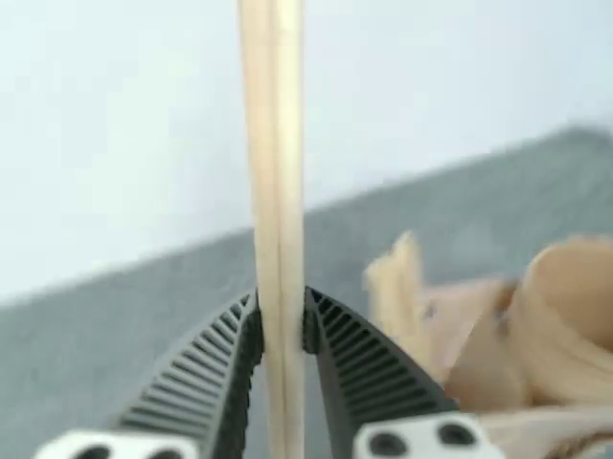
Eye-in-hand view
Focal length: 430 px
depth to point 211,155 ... 41 centimetres.
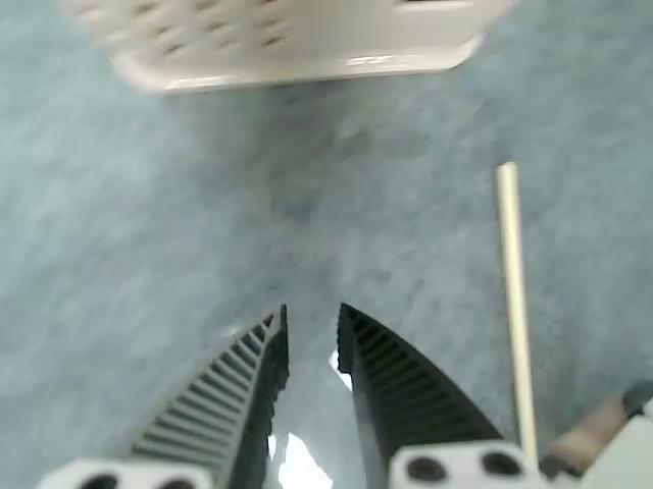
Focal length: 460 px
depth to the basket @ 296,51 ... 18 centimetres.
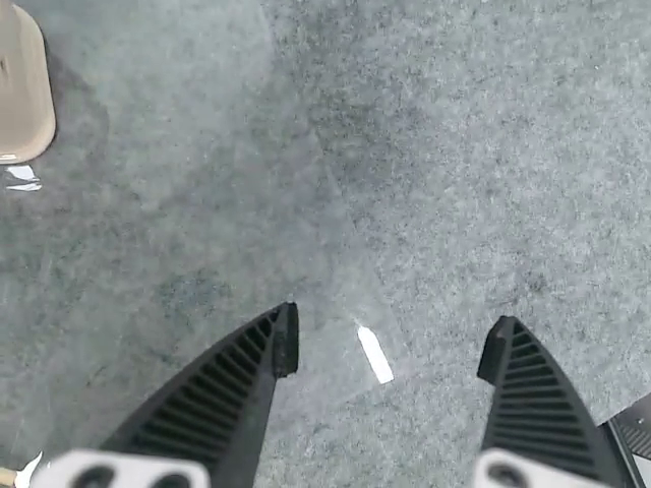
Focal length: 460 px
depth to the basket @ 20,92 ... 20 centimetres.
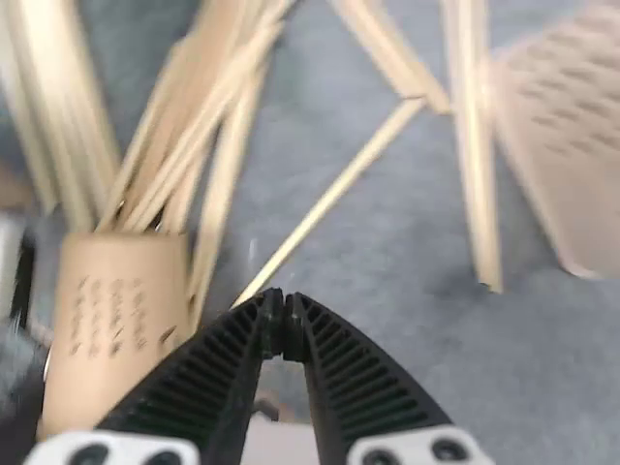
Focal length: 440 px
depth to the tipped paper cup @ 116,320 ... 19 centimetres.
